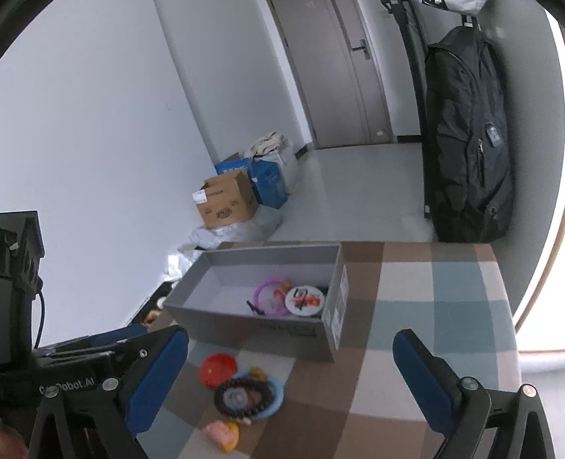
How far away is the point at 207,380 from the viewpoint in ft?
0.661

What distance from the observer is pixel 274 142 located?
1426mm

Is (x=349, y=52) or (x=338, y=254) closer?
(x=338, y=254)

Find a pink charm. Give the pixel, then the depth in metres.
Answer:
[223,433], 0.139 metres

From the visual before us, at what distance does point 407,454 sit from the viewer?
9.9 cm

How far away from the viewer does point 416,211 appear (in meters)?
1.087

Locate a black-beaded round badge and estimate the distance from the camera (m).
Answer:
(221, 398), 0.167 m

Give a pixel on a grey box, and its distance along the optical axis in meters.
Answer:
[269,323], 0.184 meters

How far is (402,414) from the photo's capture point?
12.9 centimetres

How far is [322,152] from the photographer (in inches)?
94.65

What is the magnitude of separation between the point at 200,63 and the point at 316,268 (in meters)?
1.575

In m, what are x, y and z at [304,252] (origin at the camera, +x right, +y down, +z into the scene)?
(0.023, 0.024, 0.257)

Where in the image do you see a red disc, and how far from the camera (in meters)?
[219,369], 0.212 meters

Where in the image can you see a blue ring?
(249, 395)

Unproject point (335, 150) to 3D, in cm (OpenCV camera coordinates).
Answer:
(51.4, -79.5, 233.4)

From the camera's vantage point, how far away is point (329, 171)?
6.099ft

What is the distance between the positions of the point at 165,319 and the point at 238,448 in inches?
8.63

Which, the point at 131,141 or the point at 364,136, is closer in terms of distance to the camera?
the point at 131,141

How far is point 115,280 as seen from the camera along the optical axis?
863 mm

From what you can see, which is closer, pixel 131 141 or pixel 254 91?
pixel 131 141

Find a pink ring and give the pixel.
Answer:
(271,297)

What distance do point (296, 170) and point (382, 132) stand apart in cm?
111.6

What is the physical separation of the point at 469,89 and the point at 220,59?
5.456 feet
